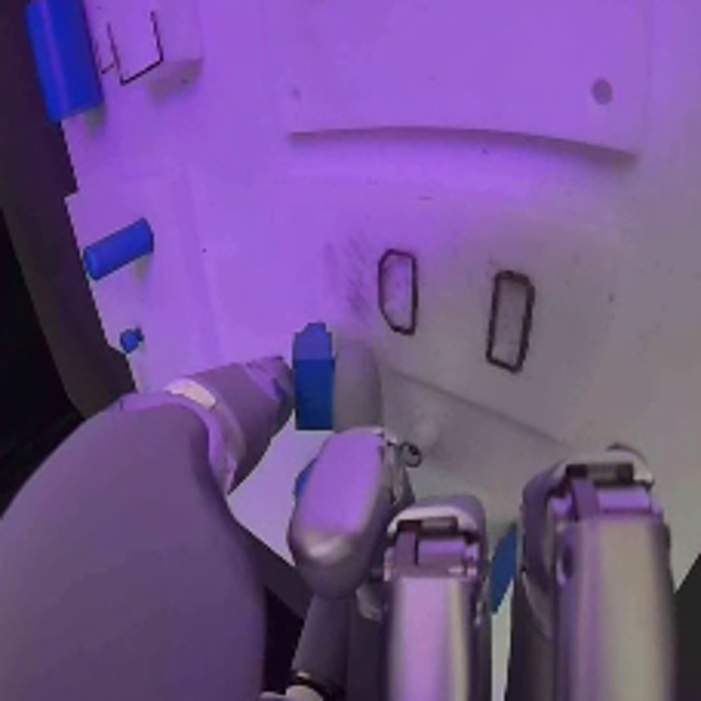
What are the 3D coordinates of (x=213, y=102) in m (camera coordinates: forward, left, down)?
(0.165, 0.055, -0.087)

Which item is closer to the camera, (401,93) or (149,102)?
(401,93)

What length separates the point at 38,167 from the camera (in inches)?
12.64

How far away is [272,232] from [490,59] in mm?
102

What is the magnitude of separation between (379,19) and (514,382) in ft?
0.30

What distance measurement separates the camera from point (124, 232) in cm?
19.7

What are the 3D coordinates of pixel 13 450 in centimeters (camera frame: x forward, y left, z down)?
(94.1, 97.6, 19.4)

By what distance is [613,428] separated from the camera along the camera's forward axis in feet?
0.38

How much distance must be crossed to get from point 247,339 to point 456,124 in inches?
5.49

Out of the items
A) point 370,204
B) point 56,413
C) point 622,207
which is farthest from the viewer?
point 56,413

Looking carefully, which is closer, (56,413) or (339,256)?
(339,256)

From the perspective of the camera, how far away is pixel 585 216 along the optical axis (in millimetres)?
102

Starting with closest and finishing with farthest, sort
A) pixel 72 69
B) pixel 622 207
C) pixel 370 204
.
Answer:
pixel 622 207
pixel 370 204
pixel 72 69

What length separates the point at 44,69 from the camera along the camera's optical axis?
0.585ft

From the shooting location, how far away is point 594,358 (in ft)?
0.36

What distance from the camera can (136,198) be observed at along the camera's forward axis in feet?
0.68

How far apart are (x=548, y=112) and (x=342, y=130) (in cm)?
6.7

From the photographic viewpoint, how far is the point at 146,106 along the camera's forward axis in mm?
191

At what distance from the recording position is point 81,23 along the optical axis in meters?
0.18

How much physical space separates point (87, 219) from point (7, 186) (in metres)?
0.30

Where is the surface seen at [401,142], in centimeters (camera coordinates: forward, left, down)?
(12.7, -1.7, -5.2)

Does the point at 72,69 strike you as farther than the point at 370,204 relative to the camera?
Yes

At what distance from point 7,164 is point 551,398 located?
560 millimetres
